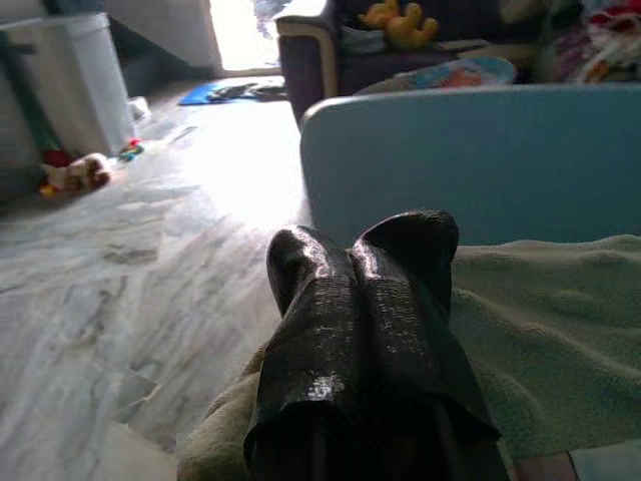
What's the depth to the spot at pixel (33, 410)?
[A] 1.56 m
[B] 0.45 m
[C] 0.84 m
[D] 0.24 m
C
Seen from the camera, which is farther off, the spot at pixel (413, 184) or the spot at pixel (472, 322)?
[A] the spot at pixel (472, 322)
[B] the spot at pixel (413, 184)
B
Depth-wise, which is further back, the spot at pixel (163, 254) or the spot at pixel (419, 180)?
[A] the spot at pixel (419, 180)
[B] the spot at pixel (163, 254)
B
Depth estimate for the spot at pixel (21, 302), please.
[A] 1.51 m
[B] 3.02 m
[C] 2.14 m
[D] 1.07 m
D
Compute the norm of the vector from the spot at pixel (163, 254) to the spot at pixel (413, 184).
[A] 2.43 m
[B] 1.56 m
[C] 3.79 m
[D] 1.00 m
D
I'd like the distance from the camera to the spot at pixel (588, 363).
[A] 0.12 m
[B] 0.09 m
B
